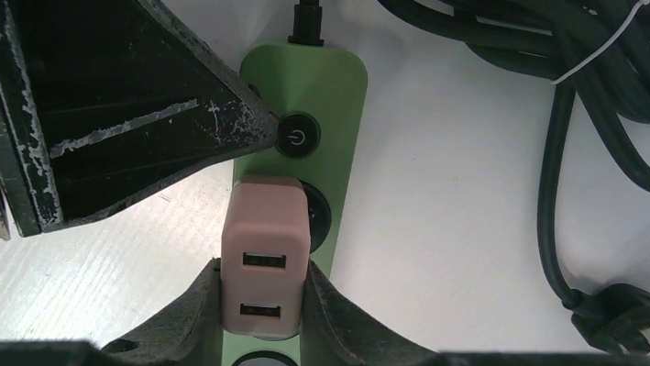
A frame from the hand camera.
The estimated length of the plug at (265, 238) is 5 centimetres.
The nearer to the camera, of the green power strip at (308, 80) and the plug at (265, 238), is the plug.
